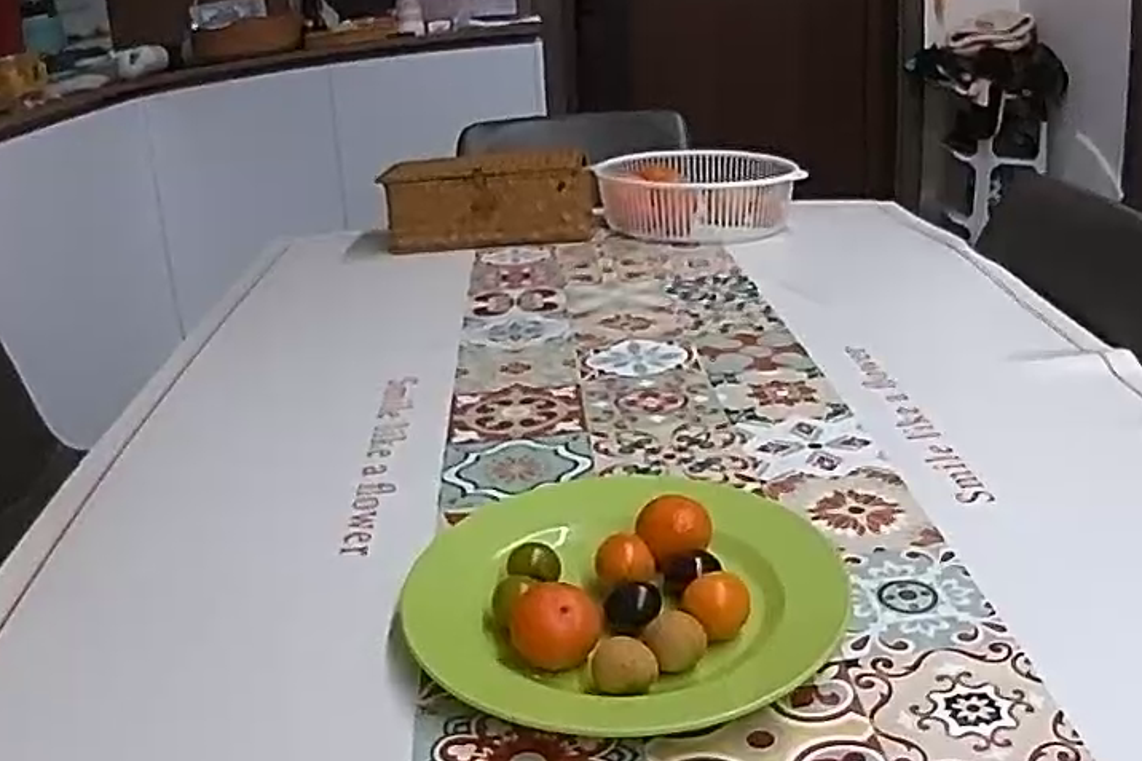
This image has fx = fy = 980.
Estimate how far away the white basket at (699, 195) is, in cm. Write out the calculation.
Physical span: about 23.7 cm
Opposite edges: (600, 197), (793, 197)
Span in pixels = 793 - 600 = 193 px
Distance from the camera = focal length * physical span / span in pixels = 980 * 23.7 / 193 = 120.3 cm
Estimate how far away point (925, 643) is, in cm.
46.0
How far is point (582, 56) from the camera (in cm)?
237.0
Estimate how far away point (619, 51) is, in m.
2.37
